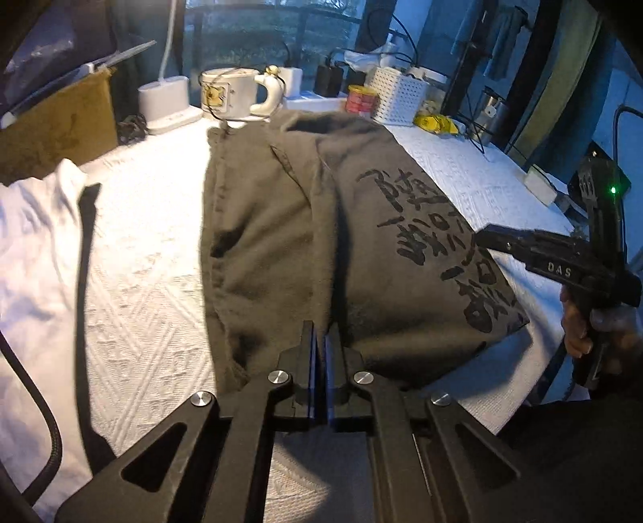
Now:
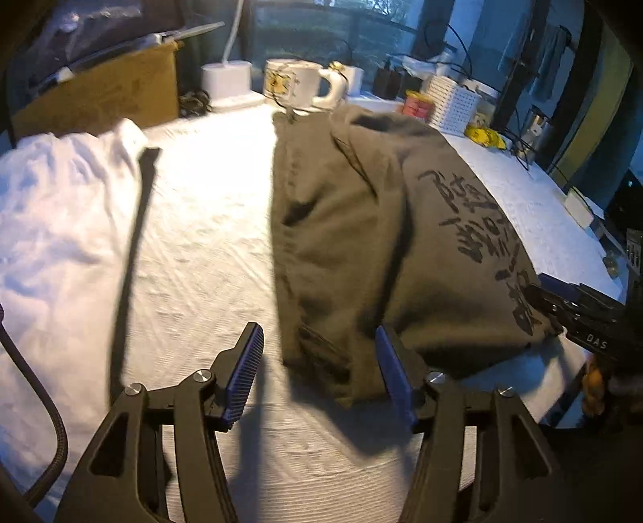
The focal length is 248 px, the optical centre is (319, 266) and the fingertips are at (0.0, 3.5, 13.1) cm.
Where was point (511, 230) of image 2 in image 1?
[464, 222]
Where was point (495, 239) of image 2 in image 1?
[442, 236]
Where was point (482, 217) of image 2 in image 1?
[428, 213]
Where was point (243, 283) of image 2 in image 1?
[178, 323]
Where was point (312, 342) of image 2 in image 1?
[242, 378]
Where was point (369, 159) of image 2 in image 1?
[302, 168]
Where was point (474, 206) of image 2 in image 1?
[420, 203]
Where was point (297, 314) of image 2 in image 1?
[228, 351]
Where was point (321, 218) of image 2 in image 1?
[249, 244]
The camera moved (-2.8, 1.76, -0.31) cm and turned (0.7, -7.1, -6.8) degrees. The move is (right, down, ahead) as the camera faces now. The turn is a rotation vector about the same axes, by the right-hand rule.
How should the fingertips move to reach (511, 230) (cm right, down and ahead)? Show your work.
In image 1: (464, 222)
Lens distortion: too large to triangulate
Depth by eye ~ 21.1 cm
Right of the camera ~ 21.1 cm
Down from the camera ~ -3.9 cm
From the fingertips = (right, down, depth) - fingertips = (21.1, -3.9, 21.1) - (0.0, 3.5, 13.1) = (21.1, -7.4, 8.0) cm
Is that point where the fingertips would close? no
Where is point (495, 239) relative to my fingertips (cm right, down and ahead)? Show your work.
In image 1: (442, 236)
Lens distortion: too large to triangulate
Depth by eye ~ 19.1 cm
Right of the camera ~ 16.6 cm
Down from the camera ~ -2.5 cm
From the fingertips = (right, down, depth) - fingertips = (16.6, -2.5, 19.1) - (0.0, 3.5, 13.1) = (16.6, -6.0, 6.0) cm
Is that point where the fingertips would close? no
